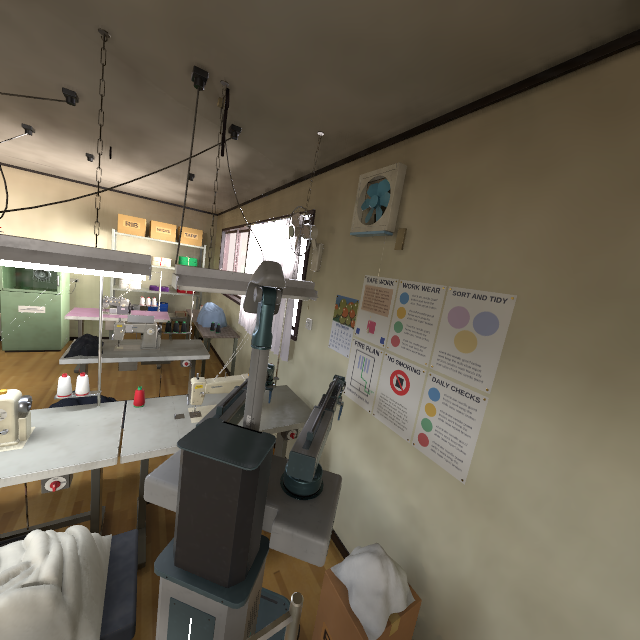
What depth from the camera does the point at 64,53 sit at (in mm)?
1237

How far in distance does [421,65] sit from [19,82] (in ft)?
7.141

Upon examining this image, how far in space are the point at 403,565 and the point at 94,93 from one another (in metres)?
2.994

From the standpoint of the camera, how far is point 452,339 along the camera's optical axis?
1.182 m

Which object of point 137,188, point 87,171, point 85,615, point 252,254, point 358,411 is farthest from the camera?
point 137,188

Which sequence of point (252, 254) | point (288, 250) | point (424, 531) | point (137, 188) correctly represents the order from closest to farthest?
point (424, 531) → point (288, 250) → point (252, 254) → point (137, 188)

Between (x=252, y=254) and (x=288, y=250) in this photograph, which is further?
(x=252, y=254)

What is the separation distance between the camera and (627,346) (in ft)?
2.481

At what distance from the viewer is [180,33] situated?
3.341 feet

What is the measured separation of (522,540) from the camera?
0.942m

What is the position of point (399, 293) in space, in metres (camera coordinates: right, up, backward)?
(0.416, 0.139, -1.437)

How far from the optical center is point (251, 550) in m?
0.722

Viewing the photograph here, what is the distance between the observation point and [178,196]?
13.488 feet

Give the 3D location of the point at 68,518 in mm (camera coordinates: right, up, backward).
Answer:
(-1426, -1125, -1558)

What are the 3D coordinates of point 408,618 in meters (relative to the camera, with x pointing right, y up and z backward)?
(0.340, -1.146, -1.055)

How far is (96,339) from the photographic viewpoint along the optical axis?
7.868 ft

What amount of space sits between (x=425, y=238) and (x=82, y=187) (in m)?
5.261

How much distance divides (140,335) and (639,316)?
5560 mm

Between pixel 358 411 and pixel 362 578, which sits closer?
pixel 362 578

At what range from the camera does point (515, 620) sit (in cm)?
95.0

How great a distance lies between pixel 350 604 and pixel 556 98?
1.923m

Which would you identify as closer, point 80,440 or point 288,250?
point 80,440

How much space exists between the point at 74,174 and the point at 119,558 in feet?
15.281
